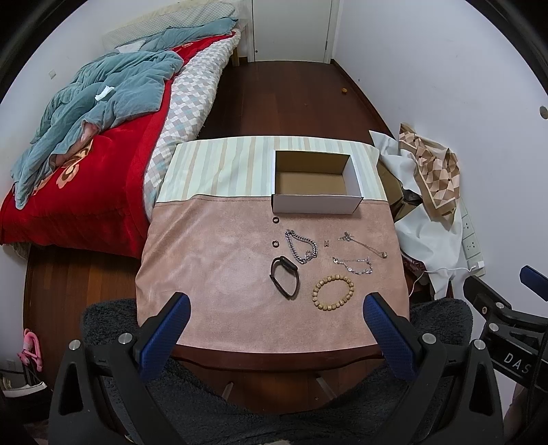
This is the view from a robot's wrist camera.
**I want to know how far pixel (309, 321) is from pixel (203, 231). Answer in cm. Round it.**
28

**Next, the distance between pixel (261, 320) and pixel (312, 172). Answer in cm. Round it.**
35

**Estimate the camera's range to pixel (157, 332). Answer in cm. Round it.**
7

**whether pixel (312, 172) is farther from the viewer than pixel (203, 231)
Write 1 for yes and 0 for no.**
1

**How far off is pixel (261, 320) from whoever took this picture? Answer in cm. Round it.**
35

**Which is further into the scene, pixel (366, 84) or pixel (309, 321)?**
pixel (366, 84)

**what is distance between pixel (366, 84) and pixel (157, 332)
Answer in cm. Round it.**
191

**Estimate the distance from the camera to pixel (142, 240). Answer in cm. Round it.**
53

